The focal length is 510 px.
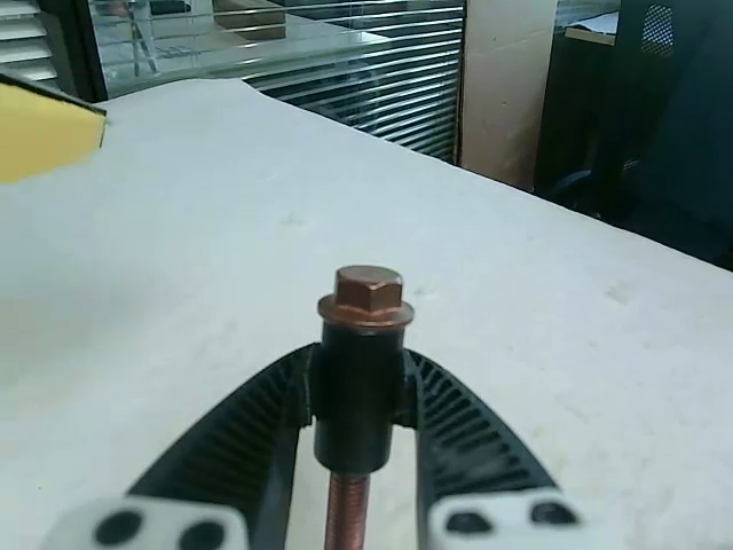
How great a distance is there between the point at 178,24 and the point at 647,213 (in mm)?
682

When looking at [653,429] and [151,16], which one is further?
[151,16]

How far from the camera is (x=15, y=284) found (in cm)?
32.6

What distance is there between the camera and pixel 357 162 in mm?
534

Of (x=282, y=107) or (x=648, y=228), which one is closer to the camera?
(x=648, y=228)

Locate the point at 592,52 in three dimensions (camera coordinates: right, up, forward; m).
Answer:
(0.630, 0.657, 1.527)

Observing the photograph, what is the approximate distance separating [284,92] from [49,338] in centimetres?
69.3

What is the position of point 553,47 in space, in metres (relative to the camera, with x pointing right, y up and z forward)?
(0.484, 0.629, 1.432)

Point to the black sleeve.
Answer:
(356,418)

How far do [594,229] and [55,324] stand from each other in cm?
40.8

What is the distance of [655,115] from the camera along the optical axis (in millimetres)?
480

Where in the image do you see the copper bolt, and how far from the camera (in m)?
(367, 296), 0.114 m

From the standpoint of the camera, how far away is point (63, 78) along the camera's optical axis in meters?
0.606

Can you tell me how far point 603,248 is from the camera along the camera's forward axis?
0.424m

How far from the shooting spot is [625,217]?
1.636 feet

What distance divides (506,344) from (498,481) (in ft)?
0.778

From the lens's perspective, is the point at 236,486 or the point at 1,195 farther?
the point at 1,195

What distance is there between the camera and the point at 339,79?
0.963m

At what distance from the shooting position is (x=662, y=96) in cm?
47.2
